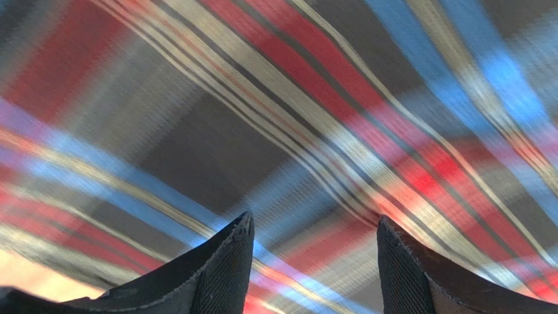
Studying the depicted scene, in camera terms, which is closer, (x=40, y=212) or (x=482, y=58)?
(x=482, y=58)

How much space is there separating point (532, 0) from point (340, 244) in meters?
0.12

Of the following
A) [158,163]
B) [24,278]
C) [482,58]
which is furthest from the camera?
[24,278]

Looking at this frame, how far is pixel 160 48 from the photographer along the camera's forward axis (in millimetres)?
116

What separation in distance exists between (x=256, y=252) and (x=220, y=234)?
2.17 inches

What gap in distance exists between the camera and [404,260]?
0.10 metres

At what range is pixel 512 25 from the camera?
10.8 cm

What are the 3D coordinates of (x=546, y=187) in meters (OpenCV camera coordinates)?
(0.111, 0.012, 0.144)

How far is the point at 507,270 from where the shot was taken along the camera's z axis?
0.17 metres

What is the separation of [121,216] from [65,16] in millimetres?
78

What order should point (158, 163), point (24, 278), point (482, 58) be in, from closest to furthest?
point (482, 58) < point (158, 163) < point (24, 278)

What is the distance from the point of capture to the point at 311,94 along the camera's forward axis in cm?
12.3

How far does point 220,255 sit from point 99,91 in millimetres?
67

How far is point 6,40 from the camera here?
117 mm

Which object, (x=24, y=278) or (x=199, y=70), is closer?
(x=199, y=70)

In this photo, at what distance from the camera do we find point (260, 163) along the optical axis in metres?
0.14

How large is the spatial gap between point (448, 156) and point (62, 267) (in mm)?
174

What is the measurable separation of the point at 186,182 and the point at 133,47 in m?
0.05

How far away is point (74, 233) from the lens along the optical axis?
16.4 cm

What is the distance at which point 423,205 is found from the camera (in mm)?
151

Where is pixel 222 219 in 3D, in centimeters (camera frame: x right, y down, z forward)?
(-2.3, 2.6, 15.7)

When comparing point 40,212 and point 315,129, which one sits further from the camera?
point 40,212

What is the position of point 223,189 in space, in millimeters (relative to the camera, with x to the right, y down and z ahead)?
(-21, 13, 148)
